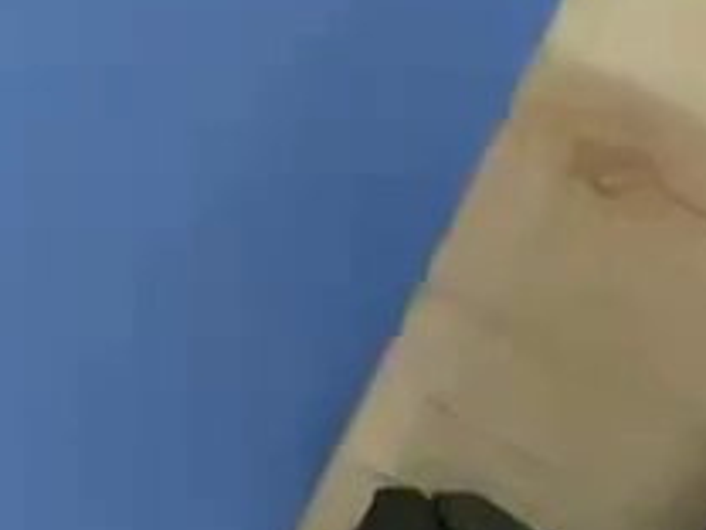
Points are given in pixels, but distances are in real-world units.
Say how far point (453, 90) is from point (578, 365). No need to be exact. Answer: 3cm
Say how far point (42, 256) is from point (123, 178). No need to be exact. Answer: 1cm
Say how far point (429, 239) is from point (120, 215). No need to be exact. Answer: 3cm
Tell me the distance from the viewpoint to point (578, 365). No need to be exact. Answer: Roughly 10cm.
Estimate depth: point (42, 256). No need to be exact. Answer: 10cm.
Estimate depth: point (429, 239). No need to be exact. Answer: Maybe 10cm.
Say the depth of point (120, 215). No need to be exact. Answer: Roughly 10cm.
